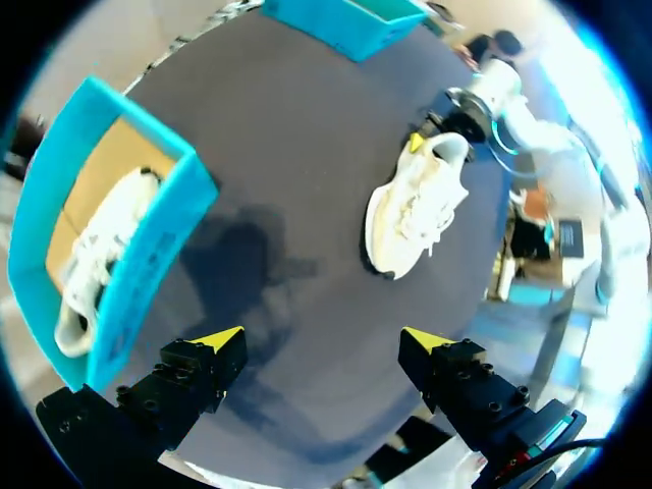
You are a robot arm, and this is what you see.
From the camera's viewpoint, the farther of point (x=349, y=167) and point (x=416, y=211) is point (x=349, y=167).
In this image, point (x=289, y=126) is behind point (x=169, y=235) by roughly 4 inches.
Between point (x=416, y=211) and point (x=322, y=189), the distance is 6 inches.
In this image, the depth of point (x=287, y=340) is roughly 12 inches.
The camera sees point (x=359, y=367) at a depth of 14 inches.
